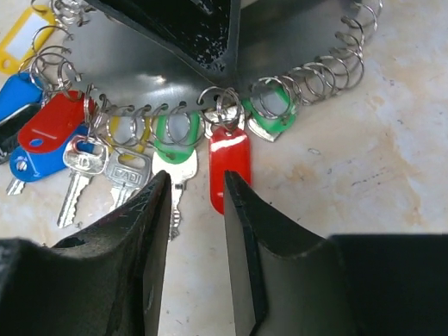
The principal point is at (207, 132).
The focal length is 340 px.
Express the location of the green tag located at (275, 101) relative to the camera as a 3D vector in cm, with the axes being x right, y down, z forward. (3.8, -1.7, 18.9)
